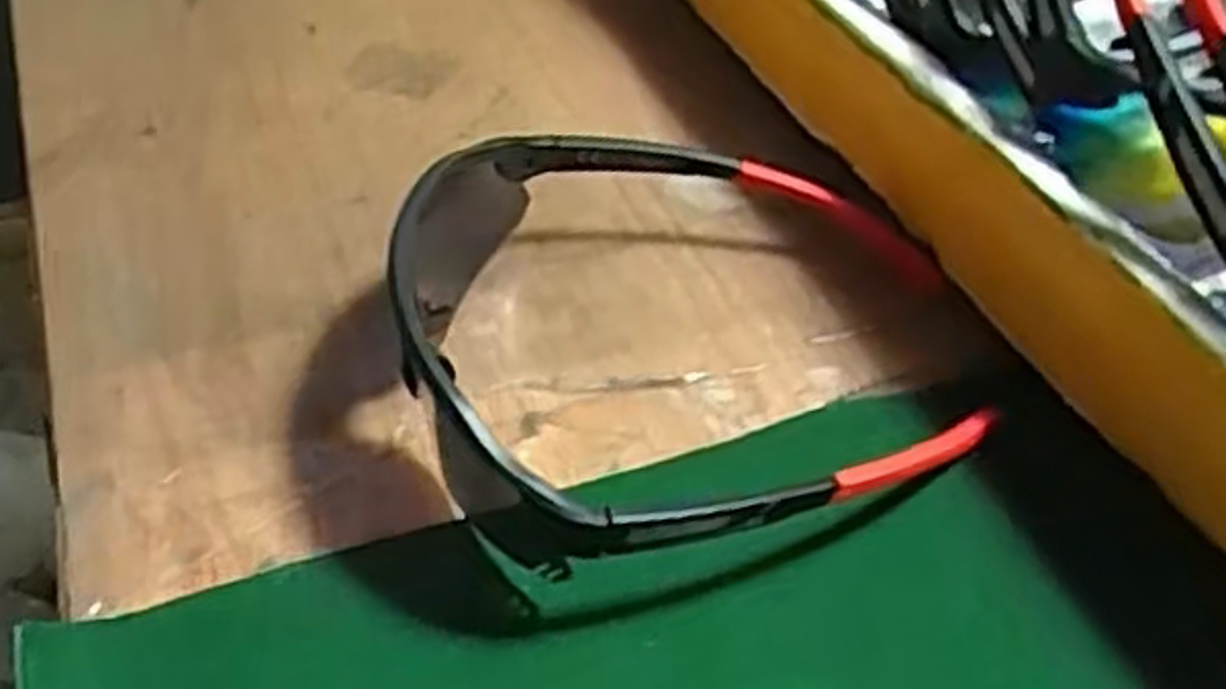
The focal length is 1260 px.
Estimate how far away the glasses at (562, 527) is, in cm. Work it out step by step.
Edges: (435, 409), (996, 413)
Physical size ≈ 16.0 cm
Size in pixels = √((996 - 435)² + (413 - 409)²) = 561 px
Depth = focal length × physical size / size in pixels = 1260 × 16.0 / 561 = 35.9 cm
